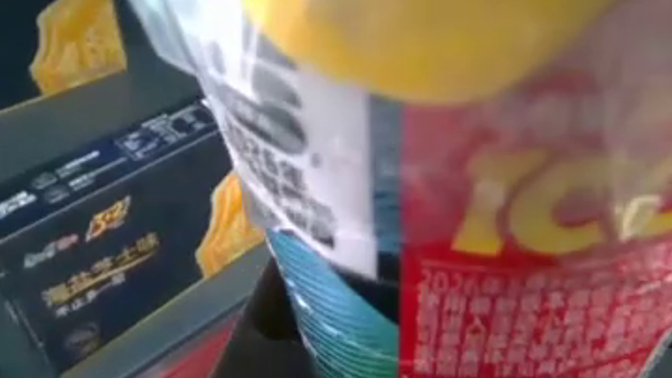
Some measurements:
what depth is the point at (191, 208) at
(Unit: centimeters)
33.9 centimeters
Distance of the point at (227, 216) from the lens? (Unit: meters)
0.367 meters
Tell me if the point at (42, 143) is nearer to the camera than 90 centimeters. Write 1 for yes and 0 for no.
1
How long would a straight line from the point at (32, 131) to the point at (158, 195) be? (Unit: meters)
0.208 meters
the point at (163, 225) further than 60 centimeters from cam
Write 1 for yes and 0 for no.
0
